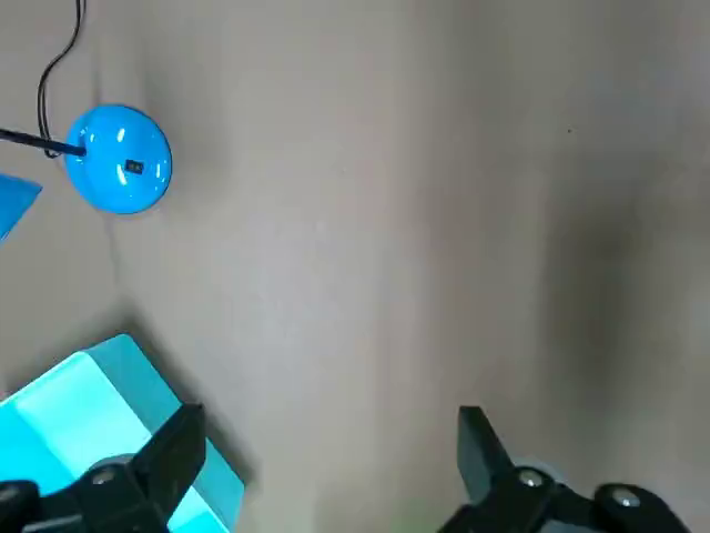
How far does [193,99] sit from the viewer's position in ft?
1.838

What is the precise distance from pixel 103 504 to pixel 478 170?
21.98 inches

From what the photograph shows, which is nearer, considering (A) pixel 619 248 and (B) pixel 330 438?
(A) pixel 619 248

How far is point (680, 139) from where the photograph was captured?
556mm

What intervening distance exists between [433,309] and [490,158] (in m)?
0.217

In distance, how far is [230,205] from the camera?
58.5 centimetres

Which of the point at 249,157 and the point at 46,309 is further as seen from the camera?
the point at 46,309

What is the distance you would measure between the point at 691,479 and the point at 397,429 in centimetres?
45.0

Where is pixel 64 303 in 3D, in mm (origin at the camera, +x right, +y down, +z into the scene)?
(-421, 45, 616)

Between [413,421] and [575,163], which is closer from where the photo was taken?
[575,163]

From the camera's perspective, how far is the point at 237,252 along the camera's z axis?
0.597 metres

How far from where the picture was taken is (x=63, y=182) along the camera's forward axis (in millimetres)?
583

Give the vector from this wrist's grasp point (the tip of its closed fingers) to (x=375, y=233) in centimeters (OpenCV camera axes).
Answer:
(3.4, -10.4, 43.2)

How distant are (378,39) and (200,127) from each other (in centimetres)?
25.8

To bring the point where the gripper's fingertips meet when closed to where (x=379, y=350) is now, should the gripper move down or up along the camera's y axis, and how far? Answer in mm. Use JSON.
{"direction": "down", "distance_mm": 61}

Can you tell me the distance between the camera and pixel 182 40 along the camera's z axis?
0.547 meters

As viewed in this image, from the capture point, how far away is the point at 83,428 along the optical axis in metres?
0.641

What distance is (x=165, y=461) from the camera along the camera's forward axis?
113 millimetres

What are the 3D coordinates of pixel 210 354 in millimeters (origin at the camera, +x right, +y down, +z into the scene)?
(-214, 120, 626)

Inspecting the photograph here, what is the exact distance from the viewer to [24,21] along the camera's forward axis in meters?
0.547

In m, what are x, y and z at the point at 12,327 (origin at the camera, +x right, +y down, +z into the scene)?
(-0.503, 0.079, 0.624)

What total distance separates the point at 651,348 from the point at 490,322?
0.770 ft

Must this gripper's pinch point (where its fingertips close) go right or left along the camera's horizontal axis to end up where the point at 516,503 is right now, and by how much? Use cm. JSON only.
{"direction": "right", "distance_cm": 4.1}

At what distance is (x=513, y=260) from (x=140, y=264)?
519 mm

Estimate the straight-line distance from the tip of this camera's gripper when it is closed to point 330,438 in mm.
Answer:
530
